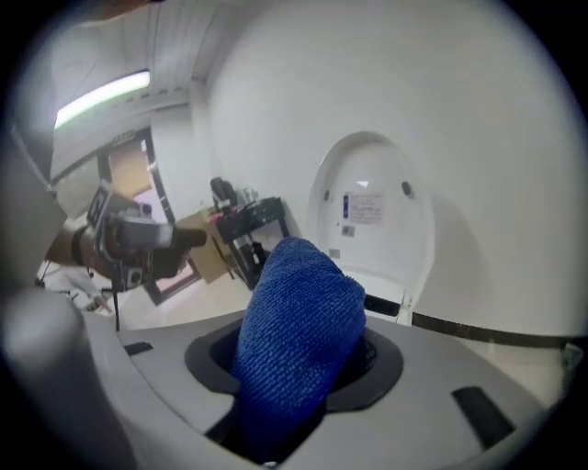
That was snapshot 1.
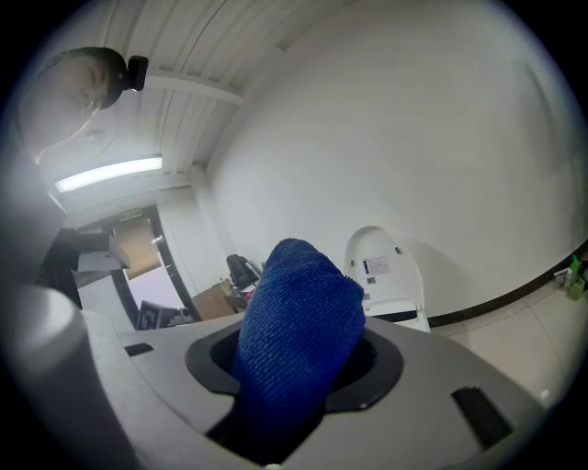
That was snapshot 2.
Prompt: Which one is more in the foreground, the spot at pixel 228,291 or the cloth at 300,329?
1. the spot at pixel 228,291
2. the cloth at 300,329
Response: 2

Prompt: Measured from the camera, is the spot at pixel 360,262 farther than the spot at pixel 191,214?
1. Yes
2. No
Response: 2

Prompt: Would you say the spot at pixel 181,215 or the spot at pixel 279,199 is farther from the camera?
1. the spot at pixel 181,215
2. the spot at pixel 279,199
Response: 1

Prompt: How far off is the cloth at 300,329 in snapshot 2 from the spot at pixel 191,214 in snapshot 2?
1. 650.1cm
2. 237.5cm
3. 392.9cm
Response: 2

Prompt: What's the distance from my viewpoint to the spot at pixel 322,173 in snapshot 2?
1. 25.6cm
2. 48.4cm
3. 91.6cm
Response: 3

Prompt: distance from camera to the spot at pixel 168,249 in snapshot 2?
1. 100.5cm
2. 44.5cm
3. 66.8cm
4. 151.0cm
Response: 4

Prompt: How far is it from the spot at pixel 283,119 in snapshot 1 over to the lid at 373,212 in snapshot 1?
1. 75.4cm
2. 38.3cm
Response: 1

